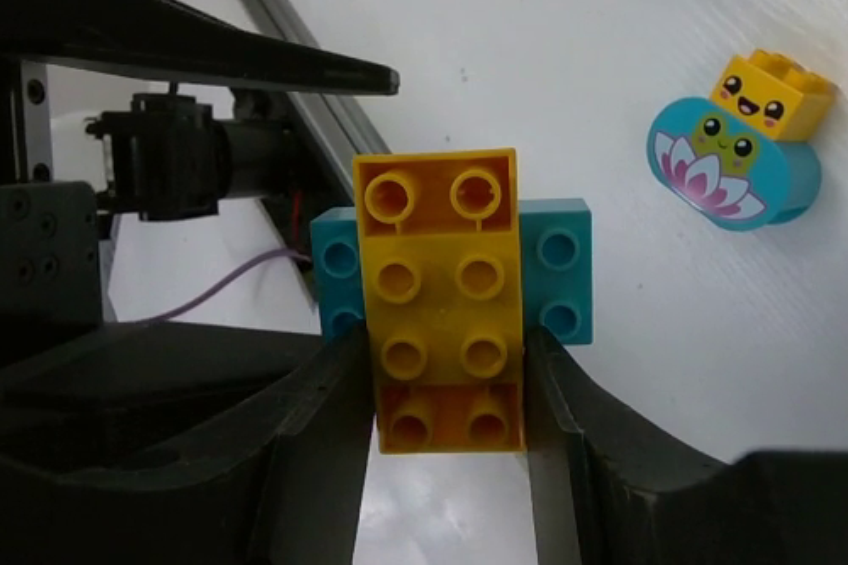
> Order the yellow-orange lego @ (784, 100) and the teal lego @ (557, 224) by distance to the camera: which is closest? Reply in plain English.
The teal lego is closer.
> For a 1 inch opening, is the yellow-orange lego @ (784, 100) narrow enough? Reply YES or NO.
NO.
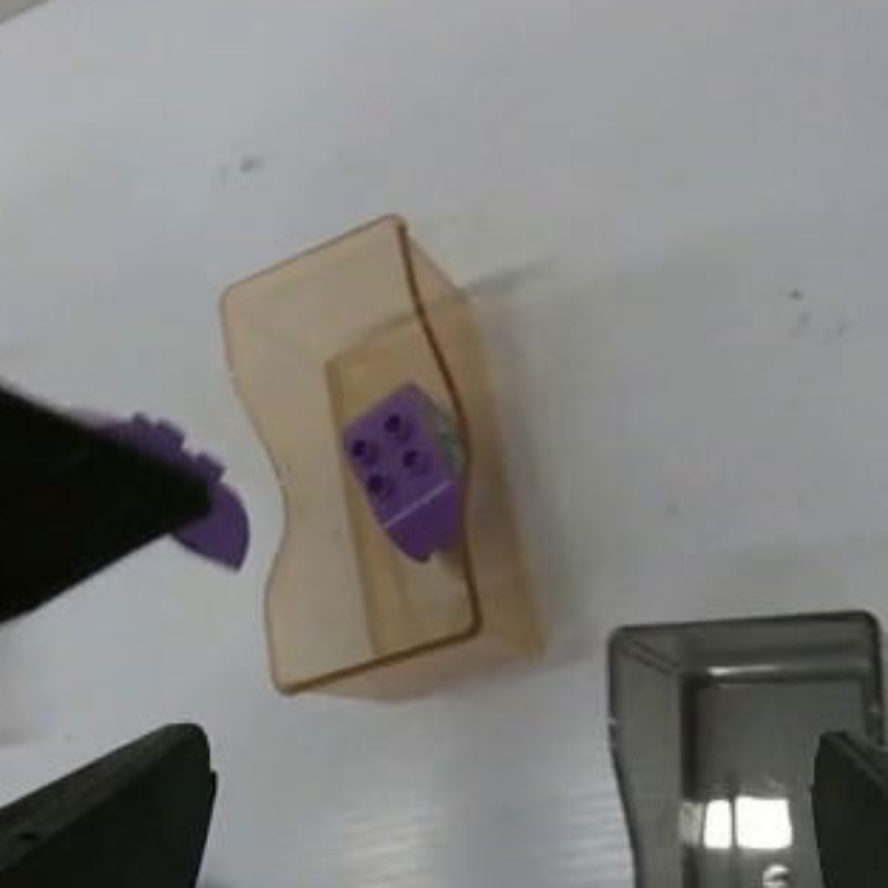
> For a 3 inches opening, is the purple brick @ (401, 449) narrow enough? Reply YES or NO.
YES.
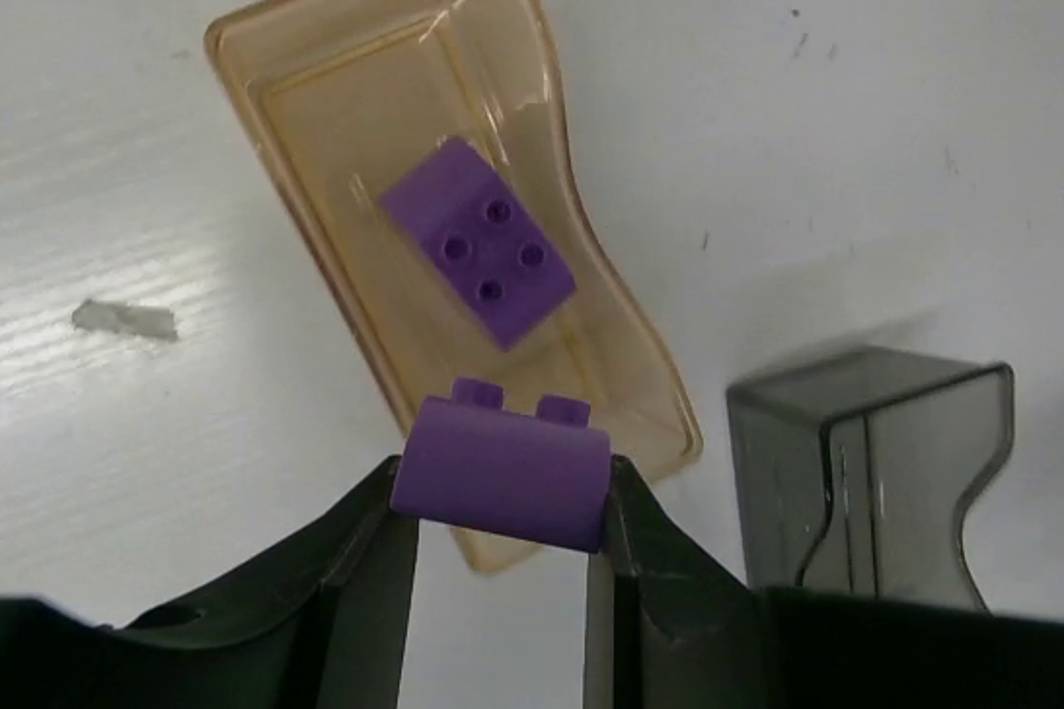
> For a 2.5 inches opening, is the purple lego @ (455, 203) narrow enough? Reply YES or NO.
YES.
